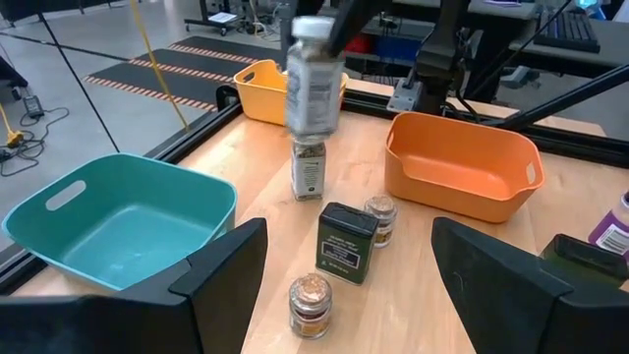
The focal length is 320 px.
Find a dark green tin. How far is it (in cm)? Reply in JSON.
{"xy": [346, 244], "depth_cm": 32.5}
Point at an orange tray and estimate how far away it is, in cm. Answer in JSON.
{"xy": [462, 164], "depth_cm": 53.4}
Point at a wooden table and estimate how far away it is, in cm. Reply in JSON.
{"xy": [447, 324], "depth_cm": 32.2}
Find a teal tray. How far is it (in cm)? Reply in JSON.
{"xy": [116, 221], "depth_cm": 41.0}
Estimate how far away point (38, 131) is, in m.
2.133
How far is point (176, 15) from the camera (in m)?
4.570
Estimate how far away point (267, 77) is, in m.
0.703
